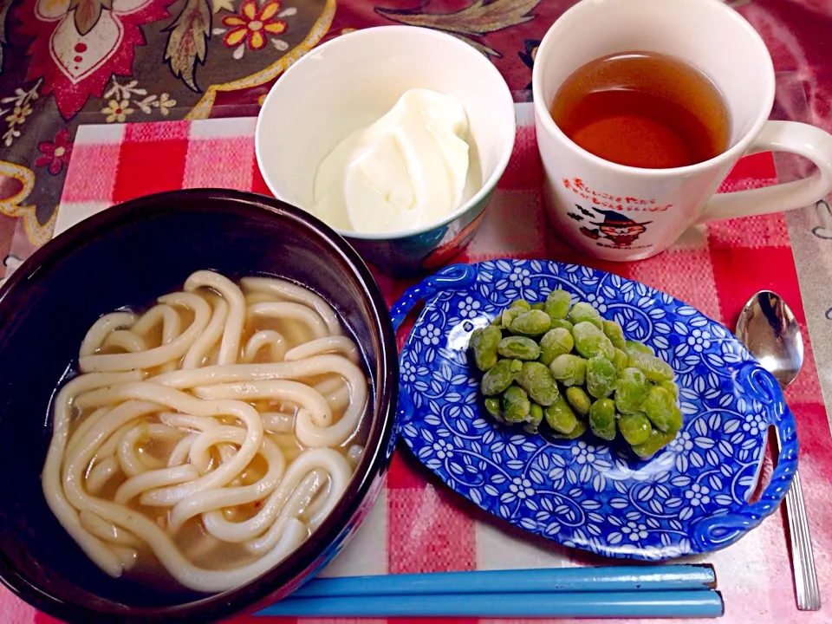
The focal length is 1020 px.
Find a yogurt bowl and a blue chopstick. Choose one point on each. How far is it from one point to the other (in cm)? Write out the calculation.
Yogurt bowl: pixel (359, 104), depth ~ 49.5 cm
Blue chopstick: pixel (516, 581), depth ~ 40.7 cm
Gap across the image ~ 21.9 cm
Depth gap = 49.5 - 40.7 = 8.8 cm
Total distance = sqrt(gap across the image**2 + depth gap**2) = sqrt(21.9**2 + 8.8**2) = 23.6 cm
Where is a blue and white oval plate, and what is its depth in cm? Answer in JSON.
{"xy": [585, 464], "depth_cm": 43.0}
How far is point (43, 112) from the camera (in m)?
0.566
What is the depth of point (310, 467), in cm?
39.2
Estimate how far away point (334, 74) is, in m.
0.478
